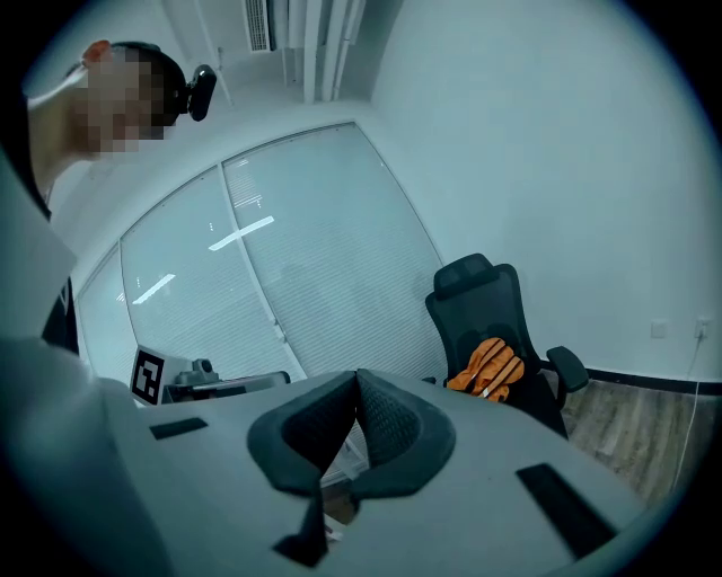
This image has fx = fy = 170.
- range to the spot at pixel column 396, row 188: 43.2 inches
- the spot at pixel column 343, row 327 depth from viewpoint: 36.6 inches
- the spot at pixel column 284, row 290-the spot at pixel column 430, row 223 closer to camera: the spot at pixel column 284, row 290
- the spot at pixel column 210, row 357 z distance from camera: 29.6 inches
- the spot at pixel column 381, row 139 z distance from camera: 43.6 inches
- measured depth of the spot at pixel column 442, row 369: 40.1 inches
- real distance the spot at pixel column 430, row 223 to the spot at pixel column 396, row 188: 13.6 inches
